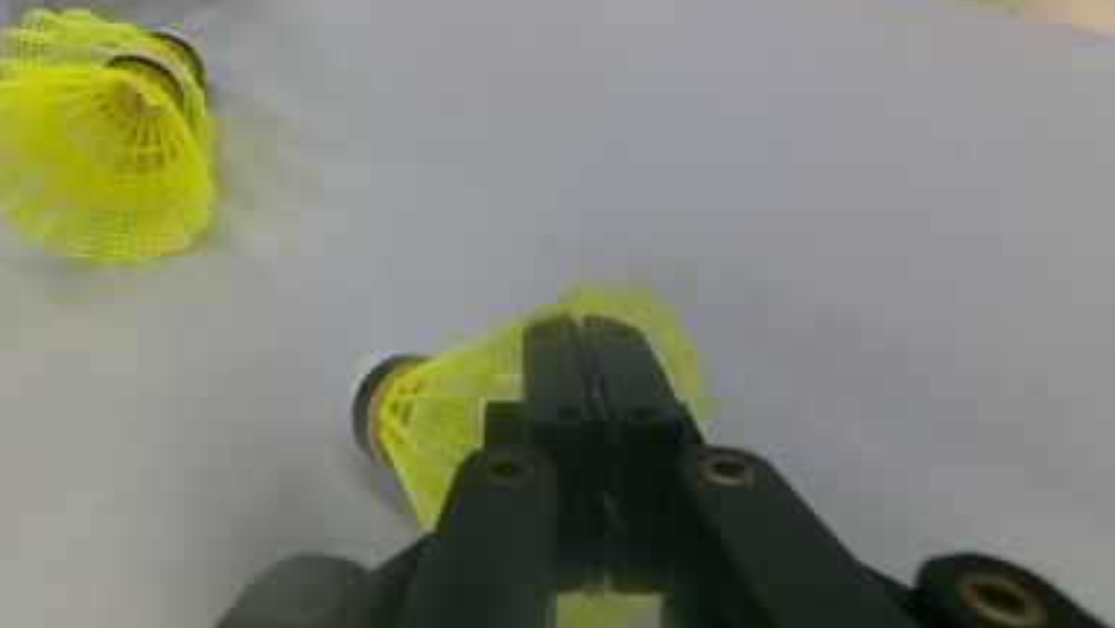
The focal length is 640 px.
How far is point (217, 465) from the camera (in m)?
0.16
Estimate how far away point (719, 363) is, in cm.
17.4
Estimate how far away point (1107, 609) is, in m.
0.13
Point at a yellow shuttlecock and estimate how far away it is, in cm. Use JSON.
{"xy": [83, 127], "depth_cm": 20.9}
